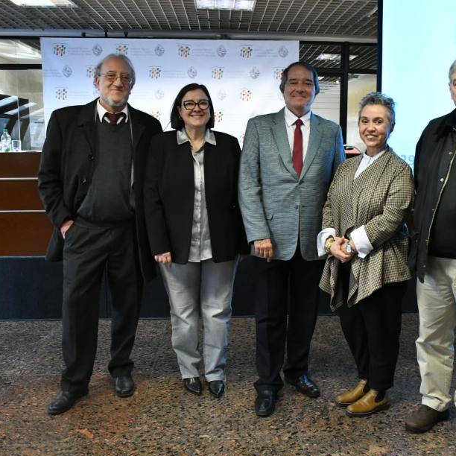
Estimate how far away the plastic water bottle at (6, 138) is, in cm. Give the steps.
Edge pixels: (5, 128), (5, 151)
Actual span ≈ 20.8 cm
Span in the image = 151 − 128 = 23 px
Focal length ≈ 520 px
Distance = focal length × actual span ÷ span in the image = 520 × 20.8 ÷ 23 = 470.3 cm
